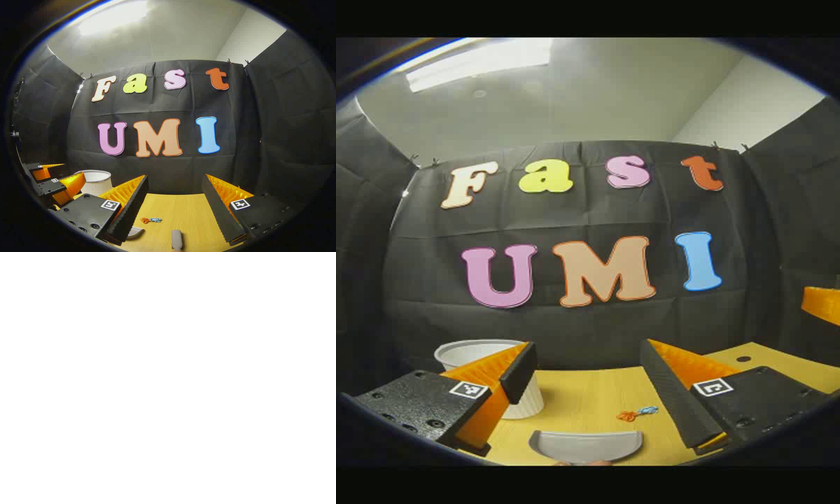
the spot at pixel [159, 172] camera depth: 25.0 in.
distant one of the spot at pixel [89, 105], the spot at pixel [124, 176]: The spot at pixel [89, 105].
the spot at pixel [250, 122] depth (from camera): 23.8 in.
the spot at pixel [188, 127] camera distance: 26.1 in.
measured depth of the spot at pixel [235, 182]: 22.4 in.
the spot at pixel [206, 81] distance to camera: 27.3 in.
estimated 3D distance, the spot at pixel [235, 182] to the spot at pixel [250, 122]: 18.0 in.
